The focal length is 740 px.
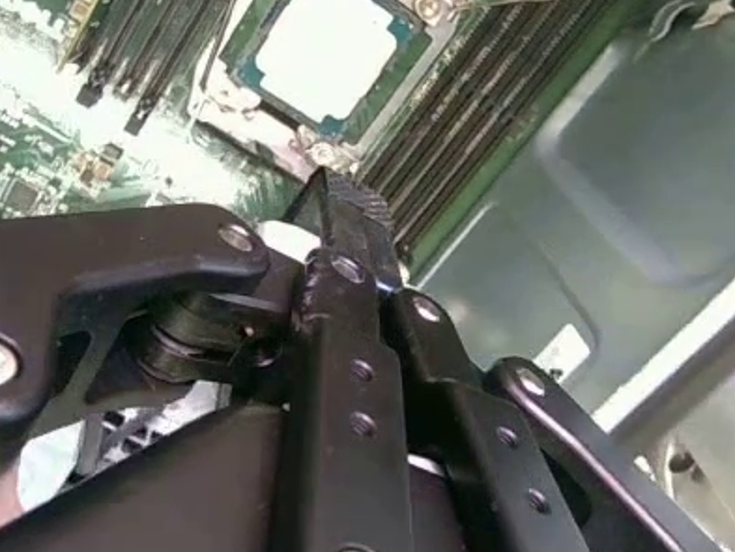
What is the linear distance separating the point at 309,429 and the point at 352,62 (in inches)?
8.85

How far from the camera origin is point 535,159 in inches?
12.00

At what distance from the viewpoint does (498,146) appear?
0.313 metres

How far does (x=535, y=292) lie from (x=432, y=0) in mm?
115

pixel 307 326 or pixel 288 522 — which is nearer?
pixel 288 522

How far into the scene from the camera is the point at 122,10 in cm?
26.9

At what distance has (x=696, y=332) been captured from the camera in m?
0.182

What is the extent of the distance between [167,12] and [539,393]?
21.5 centimetres

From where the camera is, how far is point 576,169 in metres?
0.281

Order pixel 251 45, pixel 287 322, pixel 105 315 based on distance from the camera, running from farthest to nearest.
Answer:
1. pixel 251 45
2. pixel 287 322
3. pixel 105 315

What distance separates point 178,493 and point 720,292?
0.148 m

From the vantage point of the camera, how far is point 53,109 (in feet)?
0.935

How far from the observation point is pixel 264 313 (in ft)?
0.368

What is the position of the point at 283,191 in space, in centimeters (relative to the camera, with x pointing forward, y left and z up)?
(31.3, 3.6, 3.6)

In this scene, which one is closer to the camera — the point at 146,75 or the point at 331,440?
the point at 331,440

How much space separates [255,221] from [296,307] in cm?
21.1

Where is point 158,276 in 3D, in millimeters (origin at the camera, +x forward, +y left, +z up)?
(97, 28, 0)

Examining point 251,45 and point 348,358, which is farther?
point 251,45

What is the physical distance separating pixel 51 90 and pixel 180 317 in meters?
0.214

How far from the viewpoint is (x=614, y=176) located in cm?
25.8

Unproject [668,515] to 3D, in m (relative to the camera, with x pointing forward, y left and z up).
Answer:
(0.111, -0.043, -0.034)

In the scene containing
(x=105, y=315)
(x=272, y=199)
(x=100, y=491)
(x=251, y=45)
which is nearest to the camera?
(x=100, y=491)

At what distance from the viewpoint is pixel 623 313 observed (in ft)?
0.713
